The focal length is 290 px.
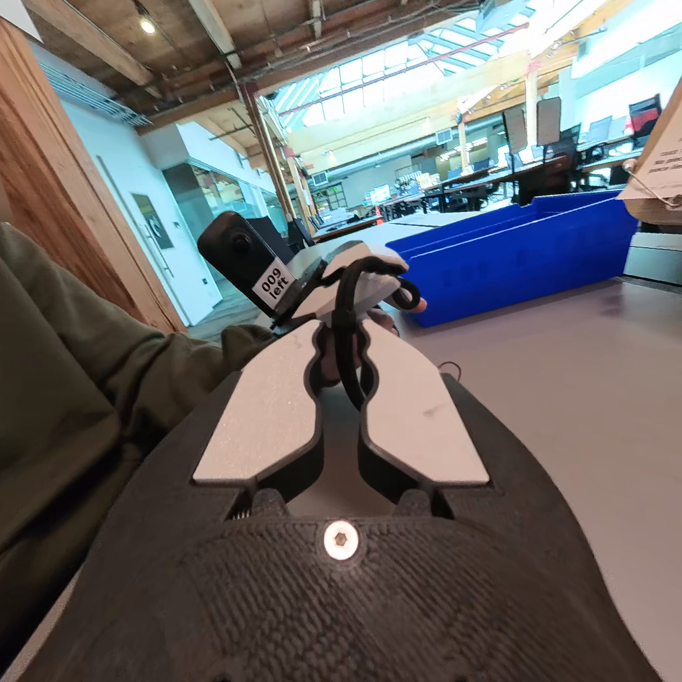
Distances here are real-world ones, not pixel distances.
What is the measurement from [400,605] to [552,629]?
0.070 feet

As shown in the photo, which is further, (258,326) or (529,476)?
(258,326)

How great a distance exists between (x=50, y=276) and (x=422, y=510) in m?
0.464

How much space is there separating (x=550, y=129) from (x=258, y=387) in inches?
134.57

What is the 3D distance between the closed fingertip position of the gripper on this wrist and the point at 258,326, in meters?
0.221

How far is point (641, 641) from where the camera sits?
0.357ft

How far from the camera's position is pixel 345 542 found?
0.053 meters

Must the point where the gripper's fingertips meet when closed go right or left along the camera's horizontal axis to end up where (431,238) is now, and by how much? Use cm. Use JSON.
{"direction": "right", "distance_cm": 16.9}

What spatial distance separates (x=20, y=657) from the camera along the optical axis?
0.166 metres

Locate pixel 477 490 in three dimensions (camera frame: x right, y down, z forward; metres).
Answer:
(0.030, 0.032, 0.062)

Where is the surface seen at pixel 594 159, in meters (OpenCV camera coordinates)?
(3.503, -2.510, 3.960)

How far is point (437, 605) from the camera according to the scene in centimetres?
4.3

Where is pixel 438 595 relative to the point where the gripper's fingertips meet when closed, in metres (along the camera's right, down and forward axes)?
(0.015, 0.047, -0.101)

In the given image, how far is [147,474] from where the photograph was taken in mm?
64

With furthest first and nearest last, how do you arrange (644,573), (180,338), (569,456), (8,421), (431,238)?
(431,238), (180,338), (8,421), (569,456), (644,573)

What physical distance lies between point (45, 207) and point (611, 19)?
24.670 ft

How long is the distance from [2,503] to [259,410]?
12.67 inches

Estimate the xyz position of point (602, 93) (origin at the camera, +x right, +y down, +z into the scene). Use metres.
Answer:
(4.094, -3.877, 4.478)

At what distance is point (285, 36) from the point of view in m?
4.006

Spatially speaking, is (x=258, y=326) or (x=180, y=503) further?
(x=258, y=326)

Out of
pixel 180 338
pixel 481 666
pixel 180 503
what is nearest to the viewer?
pixel 481 666

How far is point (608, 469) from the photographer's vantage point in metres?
0.167

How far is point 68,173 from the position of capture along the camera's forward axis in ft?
2.263

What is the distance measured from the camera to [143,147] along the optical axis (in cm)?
443.6

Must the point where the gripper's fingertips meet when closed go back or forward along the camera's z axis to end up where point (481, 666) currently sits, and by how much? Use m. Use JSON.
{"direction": "back", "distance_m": 0.107}

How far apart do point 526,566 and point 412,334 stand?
14.25 inches

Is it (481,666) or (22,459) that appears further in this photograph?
(22,459)
